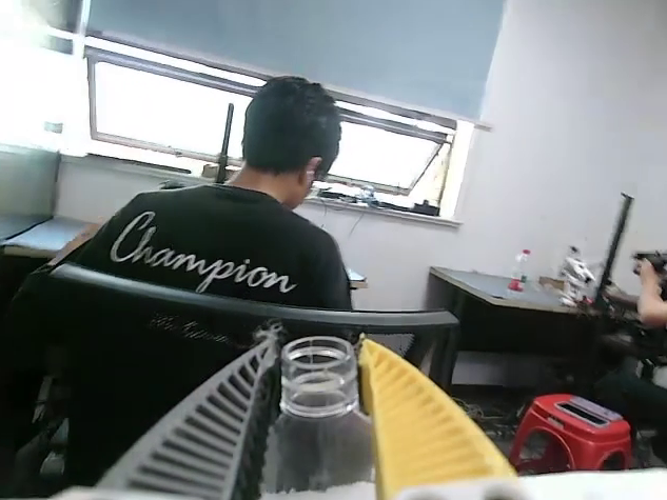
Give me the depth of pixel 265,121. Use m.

0.76

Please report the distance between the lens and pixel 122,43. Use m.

2.02

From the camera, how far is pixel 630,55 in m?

2.71

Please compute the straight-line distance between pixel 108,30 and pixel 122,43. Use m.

0.07

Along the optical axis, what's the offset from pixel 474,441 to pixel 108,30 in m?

1.88

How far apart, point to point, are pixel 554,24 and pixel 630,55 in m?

0.52

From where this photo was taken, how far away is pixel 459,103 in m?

2.46

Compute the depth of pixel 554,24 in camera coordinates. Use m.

2.56

